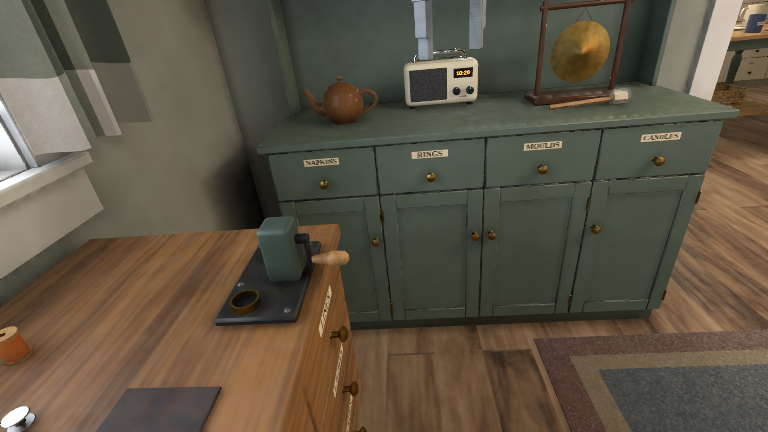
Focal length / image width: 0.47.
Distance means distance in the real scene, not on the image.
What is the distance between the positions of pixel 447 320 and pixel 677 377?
774mm

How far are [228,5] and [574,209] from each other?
1444 millimetres

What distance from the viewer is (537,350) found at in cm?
139.6

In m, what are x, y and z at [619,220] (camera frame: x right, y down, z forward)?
(0.777, 0.015, 1.241)

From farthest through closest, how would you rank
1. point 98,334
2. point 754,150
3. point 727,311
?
1. point 754,150
2. point 727,311
3. point 98,334

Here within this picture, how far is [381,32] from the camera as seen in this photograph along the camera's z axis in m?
1.409

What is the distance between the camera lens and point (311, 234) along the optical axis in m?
0.744

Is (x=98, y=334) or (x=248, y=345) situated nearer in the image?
(x=248, y=345)

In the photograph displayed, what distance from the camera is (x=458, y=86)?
133.1cm

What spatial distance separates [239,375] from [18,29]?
2.173 ft

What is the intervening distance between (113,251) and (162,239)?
9.0 centimetres

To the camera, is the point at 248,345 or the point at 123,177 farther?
the point at 123,177

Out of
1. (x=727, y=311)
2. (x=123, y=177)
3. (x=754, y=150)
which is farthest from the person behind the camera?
(x=754, y=150)

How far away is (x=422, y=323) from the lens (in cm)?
153.4

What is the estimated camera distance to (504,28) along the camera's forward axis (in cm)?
138.9

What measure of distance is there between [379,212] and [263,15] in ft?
2.922

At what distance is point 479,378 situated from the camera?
1.314m

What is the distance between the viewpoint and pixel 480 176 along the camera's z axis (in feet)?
3.853

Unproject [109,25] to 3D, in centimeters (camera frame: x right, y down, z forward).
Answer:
(-57.5, -39.9, 78.8)

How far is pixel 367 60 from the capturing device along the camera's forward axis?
145.7cm

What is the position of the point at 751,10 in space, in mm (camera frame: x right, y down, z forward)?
(2863, -1601, 2929)

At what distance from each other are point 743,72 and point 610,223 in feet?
15.492
